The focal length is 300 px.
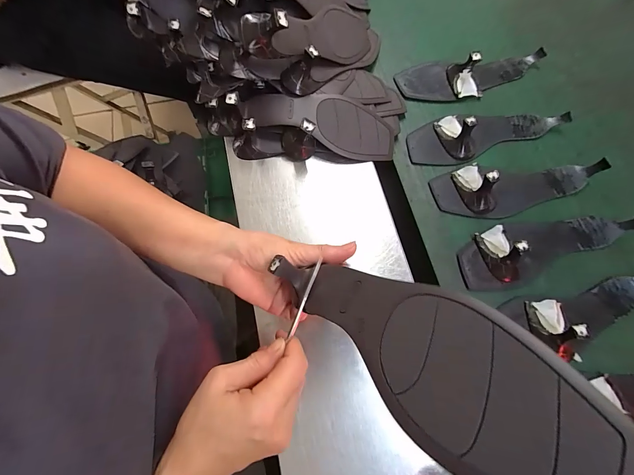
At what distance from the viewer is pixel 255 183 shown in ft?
1.349

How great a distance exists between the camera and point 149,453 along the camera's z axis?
20.6 cm

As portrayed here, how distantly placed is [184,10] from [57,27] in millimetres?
537

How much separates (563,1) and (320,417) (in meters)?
0.802

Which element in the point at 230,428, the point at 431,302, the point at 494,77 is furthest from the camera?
the point at 494,77

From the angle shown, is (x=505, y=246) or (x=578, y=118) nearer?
(x=505, y=246)

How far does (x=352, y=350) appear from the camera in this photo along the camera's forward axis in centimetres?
33.8

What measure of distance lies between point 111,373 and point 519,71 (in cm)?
66.6

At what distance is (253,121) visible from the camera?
38.6cm

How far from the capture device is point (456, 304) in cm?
17.8

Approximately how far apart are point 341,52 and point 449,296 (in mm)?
396

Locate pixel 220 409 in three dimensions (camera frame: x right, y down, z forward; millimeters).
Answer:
(-69, 125, 216)

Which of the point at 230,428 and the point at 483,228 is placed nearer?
the point at 230,428

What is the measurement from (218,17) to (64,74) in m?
0.674

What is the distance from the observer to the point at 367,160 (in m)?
0.419

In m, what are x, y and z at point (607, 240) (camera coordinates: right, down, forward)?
(0.389, 0.004, 0.401)

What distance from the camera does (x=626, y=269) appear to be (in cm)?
38.8

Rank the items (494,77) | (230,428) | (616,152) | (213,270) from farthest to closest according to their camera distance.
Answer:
(494,77) → (616,152) → (213,270) → (230,428)

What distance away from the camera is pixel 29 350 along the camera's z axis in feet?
0.528

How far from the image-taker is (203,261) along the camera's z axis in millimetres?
284

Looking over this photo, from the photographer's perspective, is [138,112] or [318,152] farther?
[138,112]

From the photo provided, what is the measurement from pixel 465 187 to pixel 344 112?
0.651 feet

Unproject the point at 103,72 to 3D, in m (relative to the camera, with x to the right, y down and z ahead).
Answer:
(-0.557, -0.430, 0.780)
